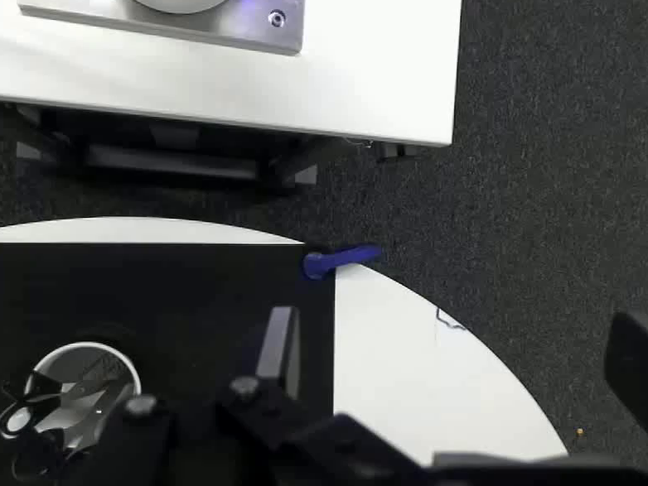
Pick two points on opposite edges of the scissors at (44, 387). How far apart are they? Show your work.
Physical span ~ 3.4 cm
Edge pixels: (36, 372), (56, 408)
Span in pixels = sqrt((56 - 36)**2 + (408 - 372)**2) = 41 px
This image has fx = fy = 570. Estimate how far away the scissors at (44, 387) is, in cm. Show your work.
Distance = focal length * physical span / span in pixels = 570 * 3.4 / 41 = 47.3 cm
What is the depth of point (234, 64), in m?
0.556
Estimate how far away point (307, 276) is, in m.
0.608
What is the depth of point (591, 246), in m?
1.561
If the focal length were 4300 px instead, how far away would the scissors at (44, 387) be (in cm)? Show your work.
Distance = focal length * physical span / span in pixels = 4300 * 3.4 / 41 = 356.6 cm
